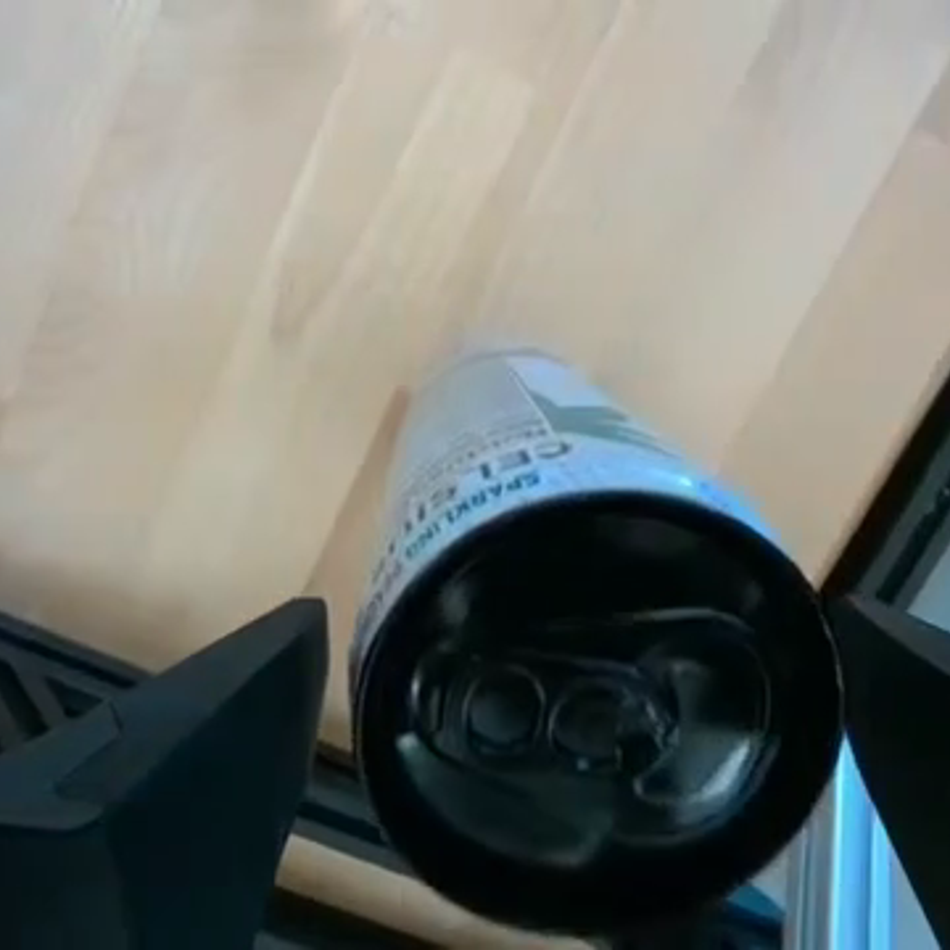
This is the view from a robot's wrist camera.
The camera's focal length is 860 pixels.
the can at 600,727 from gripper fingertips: 15 mm.
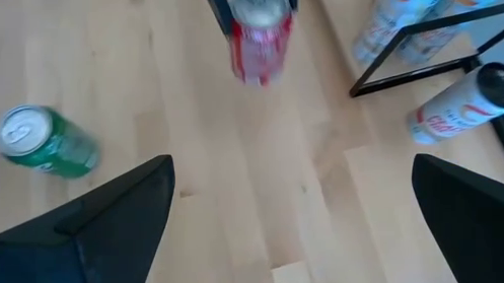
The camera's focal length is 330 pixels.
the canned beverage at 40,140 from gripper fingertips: 323 mm.
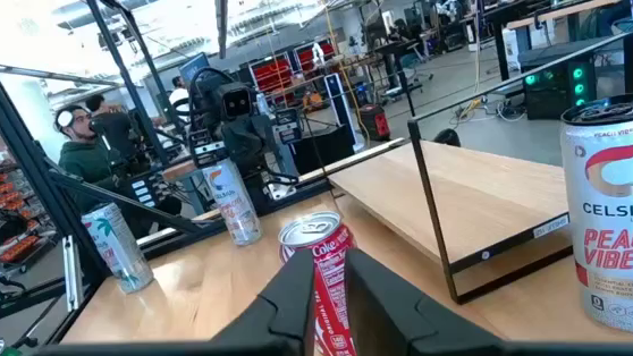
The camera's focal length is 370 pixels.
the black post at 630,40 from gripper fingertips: 361 mm.
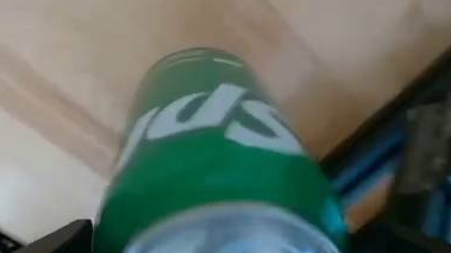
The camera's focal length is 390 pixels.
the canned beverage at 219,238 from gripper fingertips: 26 mm.
